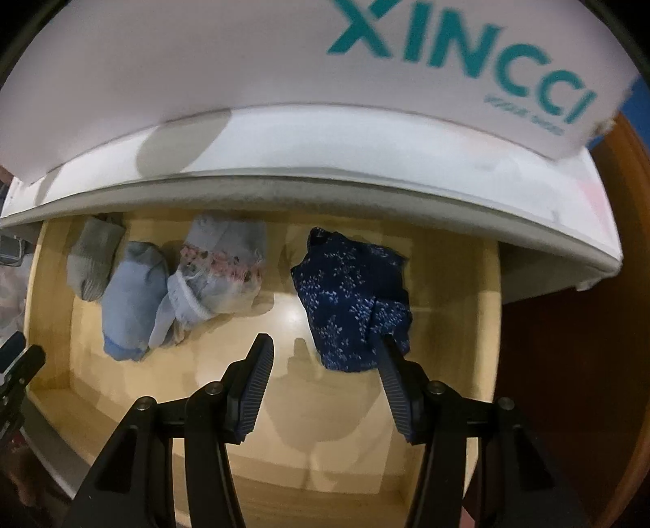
Operator: Depth reading at the point at [196, 246] (m)?
Robot: The point at [196, 246] sits about 0.150 metres away.
Operator: What is the Euclidean distance between the point at [305, 246] and the point at [196, 246] (m)?
Robot: They're about 0.079 metres apart.
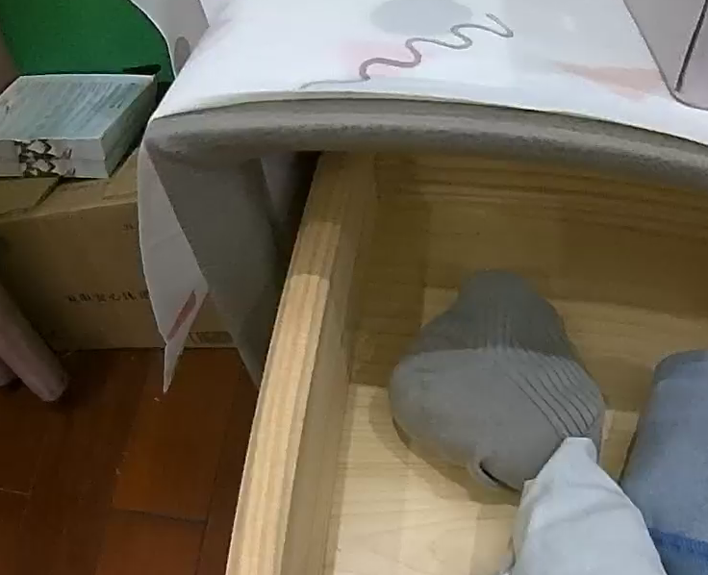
Operator: Depth reading at the point at [463, 11] (m)?
Robot: The point at [463, 11] sits about 0.177 metres away.
Operator: What is the Euclidean distance between the point at [568, 266] and the point at [214, 571] (m)?
Robot: They're about 0.430 metres apart.
